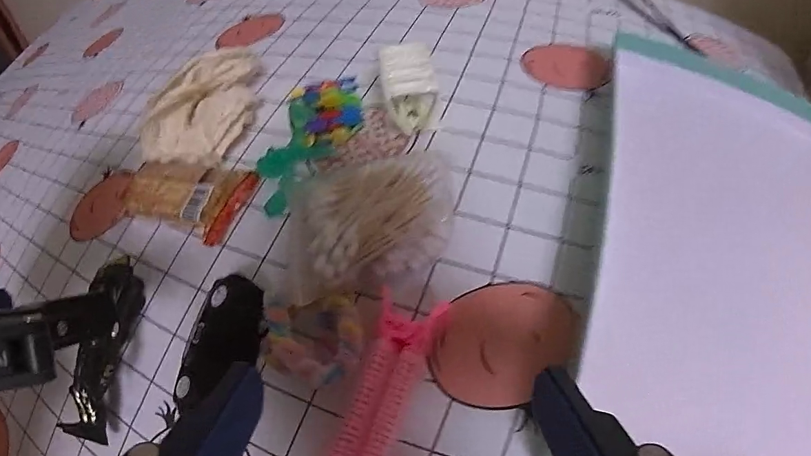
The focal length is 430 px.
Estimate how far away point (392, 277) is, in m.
0.21
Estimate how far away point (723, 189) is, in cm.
20.4
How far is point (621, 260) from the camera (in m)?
0.20
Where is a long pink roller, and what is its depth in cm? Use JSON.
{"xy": [373, 421], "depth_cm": 15.4}
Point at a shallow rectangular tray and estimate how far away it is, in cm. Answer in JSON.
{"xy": [731, 261], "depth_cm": 18.2}
